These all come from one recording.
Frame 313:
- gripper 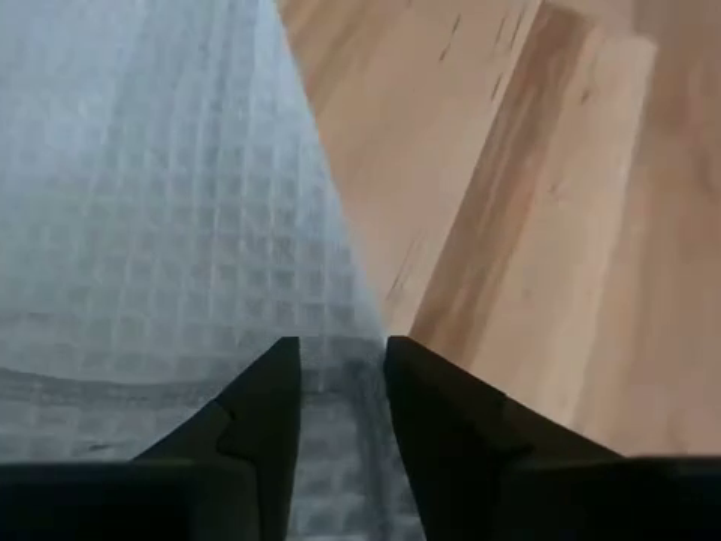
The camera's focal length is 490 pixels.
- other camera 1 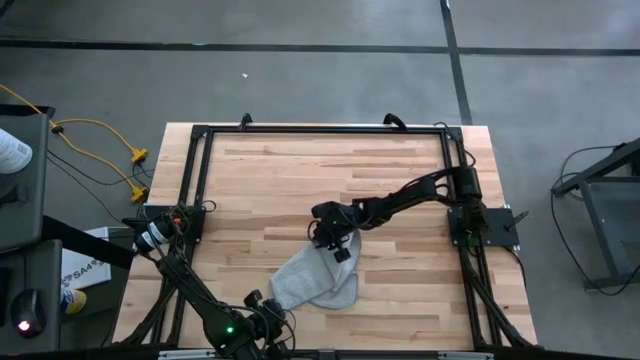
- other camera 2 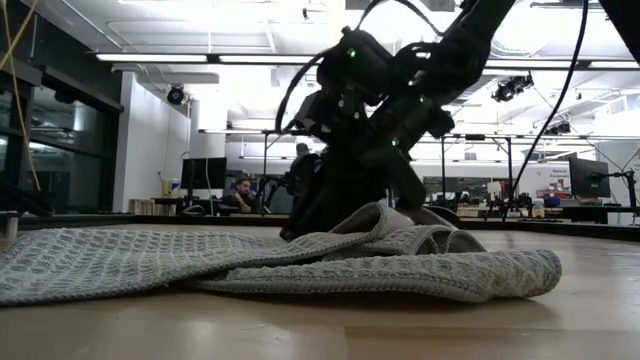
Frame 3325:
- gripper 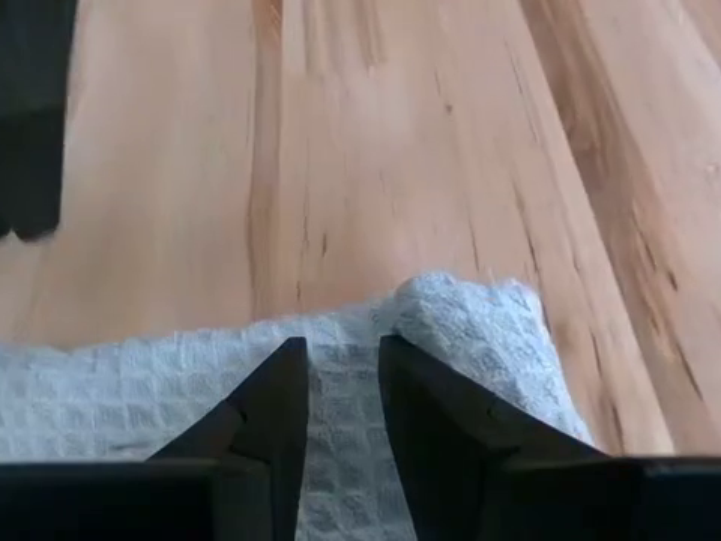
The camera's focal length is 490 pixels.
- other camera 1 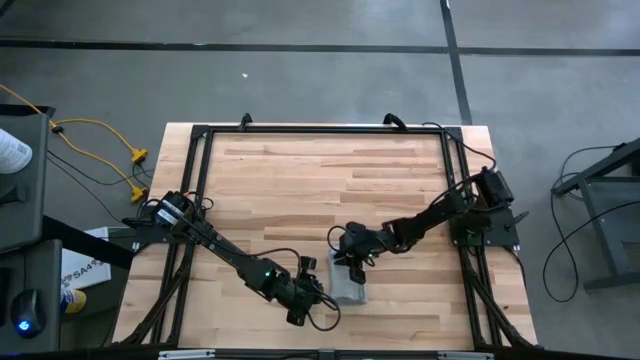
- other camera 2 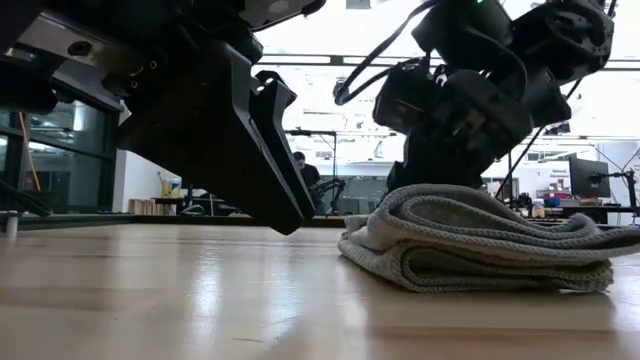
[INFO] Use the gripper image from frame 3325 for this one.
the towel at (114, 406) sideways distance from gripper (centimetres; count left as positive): 5.7
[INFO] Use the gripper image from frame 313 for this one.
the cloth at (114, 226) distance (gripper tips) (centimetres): 6.5
